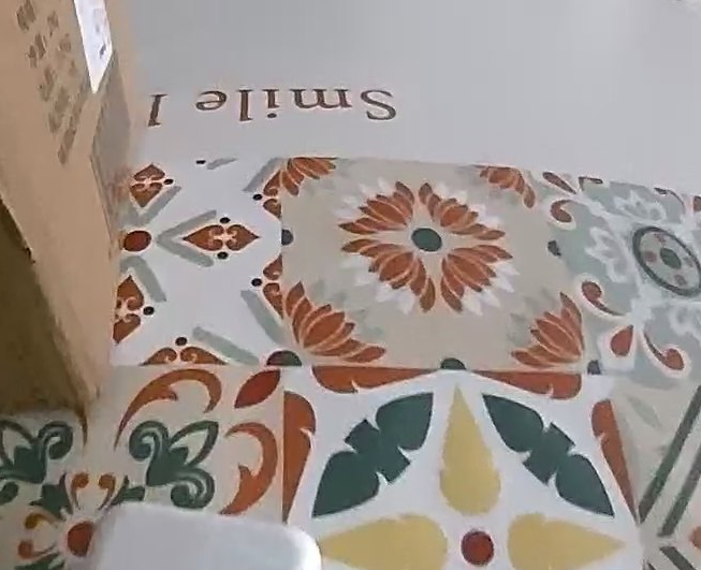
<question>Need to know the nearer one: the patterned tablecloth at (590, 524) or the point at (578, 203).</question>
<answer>the patterned tablecloth at (590, 524)</answer>
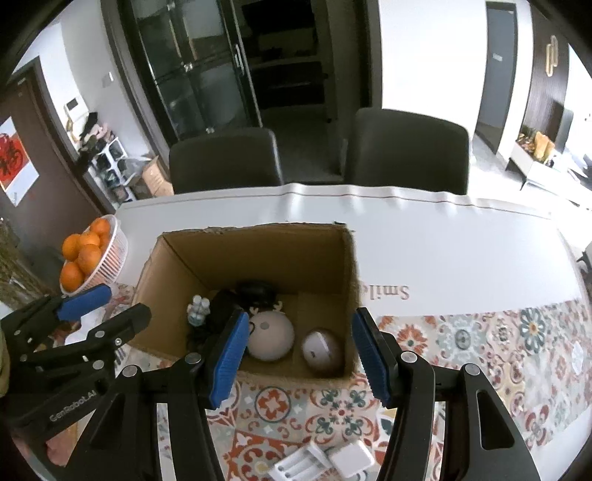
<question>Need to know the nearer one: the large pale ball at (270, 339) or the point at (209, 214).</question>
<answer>the large pale ball at (270, 339)</answer>
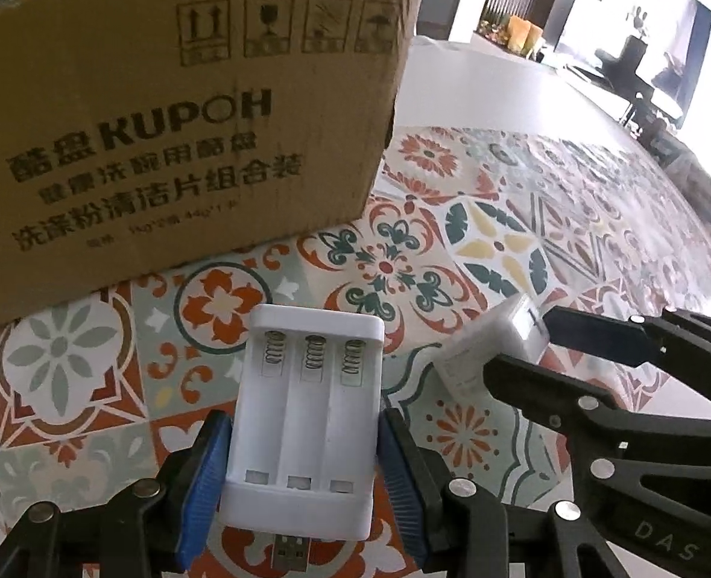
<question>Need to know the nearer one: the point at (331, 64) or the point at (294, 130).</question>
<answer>the point at (331, 64)</answer>
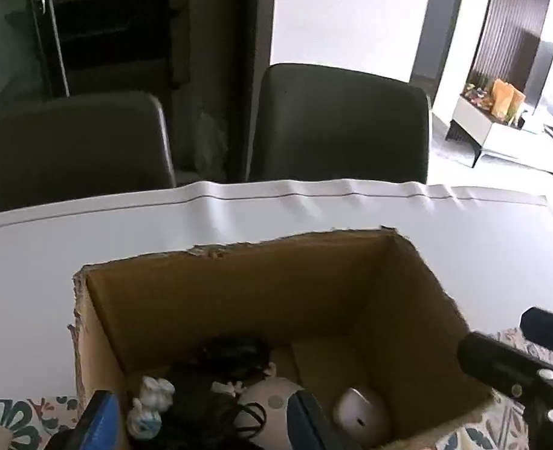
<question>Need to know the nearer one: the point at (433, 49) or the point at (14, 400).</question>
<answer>the point at (14, 400)</answer>
